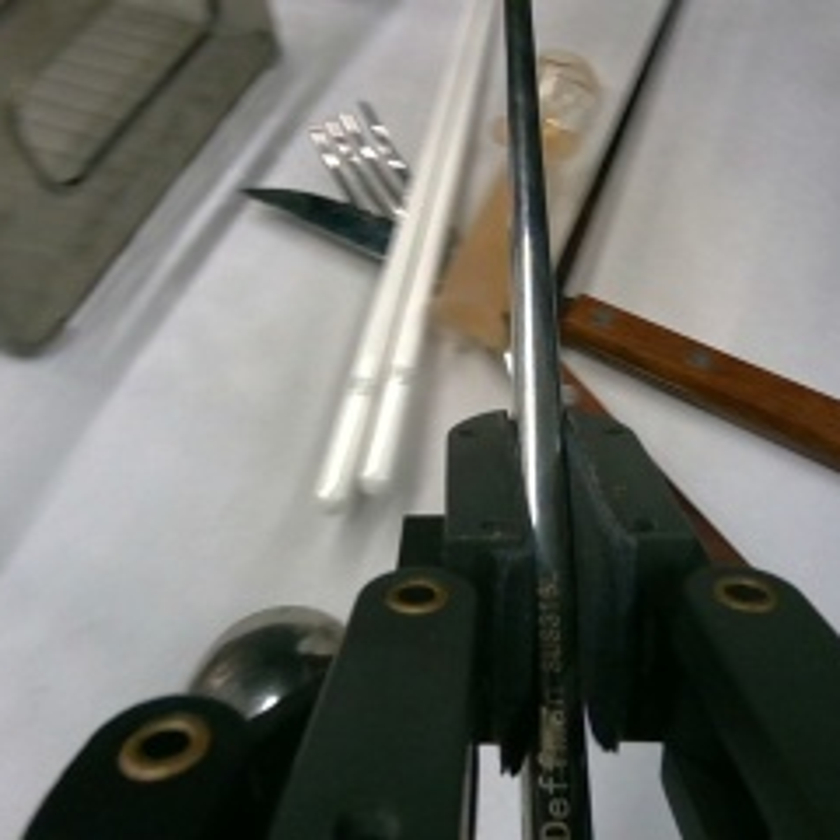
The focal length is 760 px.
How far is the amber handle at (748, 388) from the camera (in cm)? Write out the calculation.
Physical span: about 1.4 cm
Endpoints: (735, 420), (757, 369)
Apparent span = sqrt((757 - 735)^2 + (420 - 369)^2) = 56 px
Distance from the camera = focal length * physical span / apparent span = 760 * 1.4 / 56 = 19.0 cm
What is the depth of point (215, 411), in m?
0.204
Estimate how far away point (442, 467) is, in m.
0.195
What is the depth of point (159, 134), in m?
0.226
